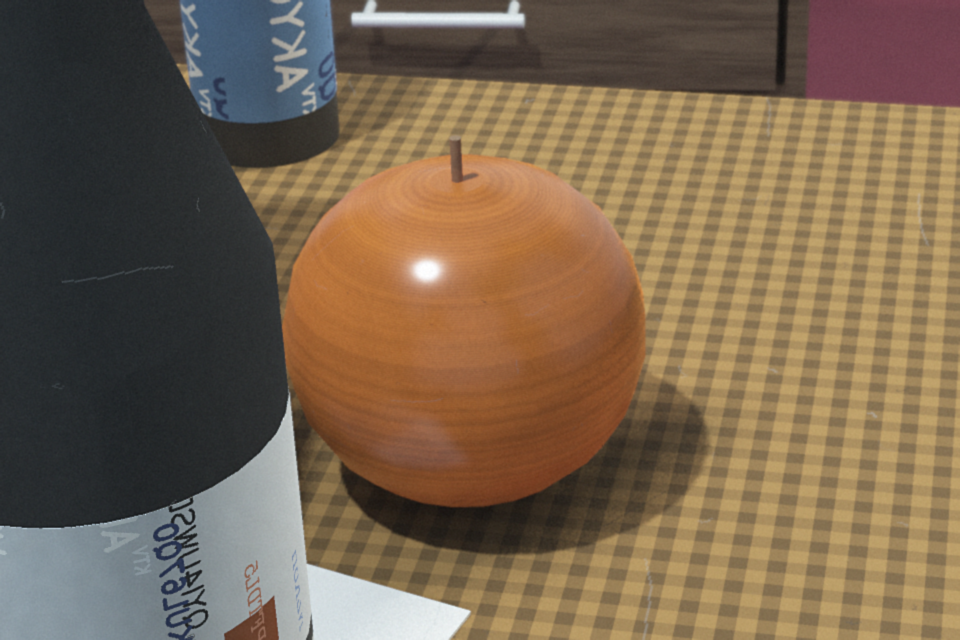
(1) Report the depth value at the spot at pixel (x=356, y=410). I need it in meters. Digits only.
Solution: 0.461
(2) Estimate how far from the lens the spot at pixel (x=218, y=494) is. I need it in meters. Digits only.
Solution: 0.305
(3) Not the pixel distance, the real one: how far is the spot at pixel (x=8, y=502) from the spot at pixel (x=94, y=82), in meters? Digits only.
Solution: 0.059
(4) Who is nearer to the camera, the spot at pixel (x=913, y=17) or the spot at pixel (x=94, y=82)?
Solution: spot at pixel (x=94, y=82)
